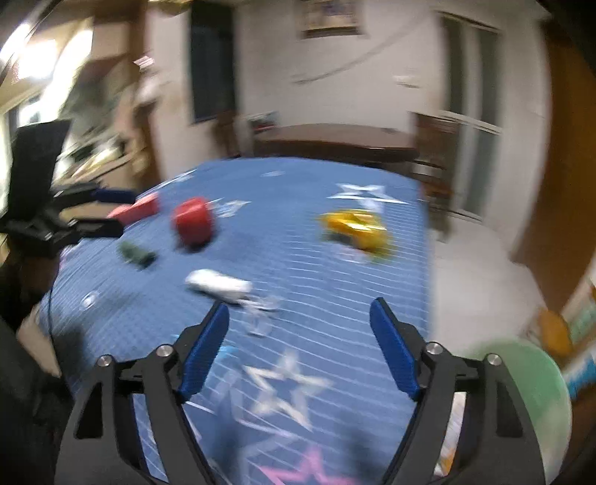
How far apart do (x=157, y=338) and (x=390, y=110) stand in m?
2.194

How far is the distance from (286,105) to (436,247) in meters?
1.930

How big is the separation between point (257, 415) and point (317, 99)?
2.339 metres

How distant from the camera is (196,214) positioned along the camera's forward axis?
29.9 cm

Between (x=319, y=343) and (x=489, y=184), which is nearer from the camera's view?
(x=319, y=343)

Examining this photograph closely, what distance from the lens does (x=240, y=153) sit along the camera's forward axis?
1977 mm

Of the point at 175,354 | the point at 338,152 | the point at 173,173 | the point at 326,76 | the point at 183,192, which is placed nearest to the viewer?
the point at 175,354

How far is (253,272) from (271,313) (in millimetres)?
72

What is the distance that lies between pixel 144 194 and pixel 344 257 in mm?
636

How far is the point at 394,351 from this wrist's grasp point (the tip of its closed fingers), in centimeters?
6.3

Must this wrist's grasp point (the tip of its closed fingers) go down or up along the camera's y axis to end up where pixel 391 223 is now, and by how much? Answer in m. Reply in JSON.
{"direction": "up", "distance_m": 0.077}

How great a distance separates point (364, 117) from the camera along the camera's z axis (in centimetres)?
180.9

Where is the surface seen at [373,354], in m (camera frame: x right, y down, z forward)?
(0.066, 0.098, 0.184)

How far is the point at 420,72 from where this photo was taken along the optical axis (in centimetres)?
134.9

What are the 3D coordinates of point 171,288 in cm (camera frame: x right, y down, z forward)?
(-16.7, 5.4, 26.1)

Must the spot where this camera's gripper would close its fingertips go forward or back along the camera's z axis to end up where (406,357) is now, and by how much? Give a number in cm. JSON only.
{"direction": "back", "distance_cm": 6.2}

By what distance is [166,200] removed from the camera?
0.508 metres

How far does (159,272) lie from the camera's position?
0.287m

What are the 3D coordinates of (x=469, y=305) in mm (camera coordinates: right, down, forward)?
(957, 332, 1001)

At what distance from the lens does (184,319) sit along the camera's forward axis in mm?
221

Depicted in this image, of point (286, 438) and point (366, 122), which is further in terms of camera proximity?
point (366, 122)

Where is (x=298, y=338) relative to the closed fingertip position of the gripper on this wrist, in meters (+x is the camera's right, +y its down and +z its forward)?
(-0.003, 0.050, 0.076)

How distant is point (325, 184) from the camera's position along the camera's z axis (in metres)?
0.529

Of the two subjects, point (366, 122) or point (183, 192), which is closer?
point (183, 192)

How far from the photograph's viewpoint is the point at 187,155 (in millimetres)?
1553

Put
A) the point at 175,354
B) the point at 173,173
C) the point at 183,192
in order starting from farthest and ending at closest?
the point at 173,173 → the point at 183,192 → the point at 175,354

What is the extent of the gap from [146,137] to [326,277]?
1.623 m
